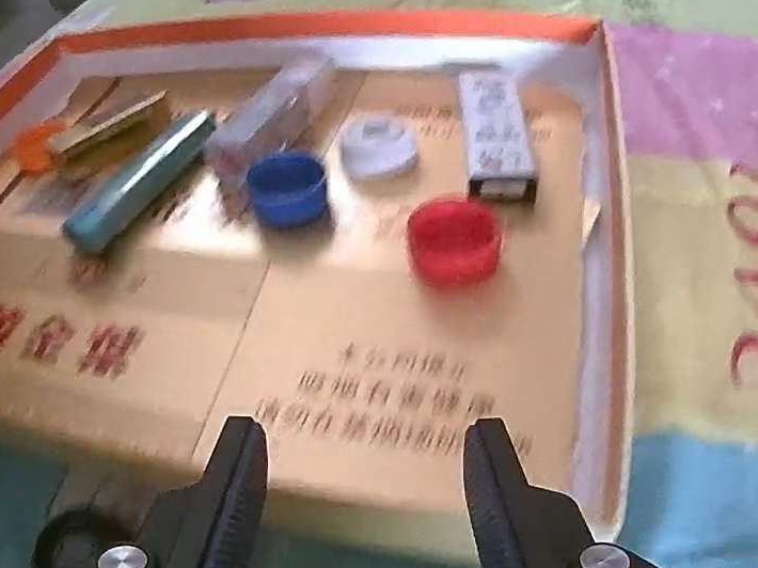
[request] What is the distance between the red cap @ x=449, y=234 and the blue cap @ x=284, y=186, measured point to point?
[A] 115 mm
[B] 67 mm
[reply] [B]
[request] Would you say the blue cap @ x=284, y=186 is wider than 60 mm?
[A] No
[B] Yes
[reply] [A]
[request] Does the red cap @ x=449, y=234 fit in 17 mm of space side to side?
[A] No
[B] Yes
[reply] [A]
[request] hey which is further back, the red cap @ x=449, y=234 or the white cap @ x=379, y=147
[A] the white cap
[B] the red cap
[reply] [A]
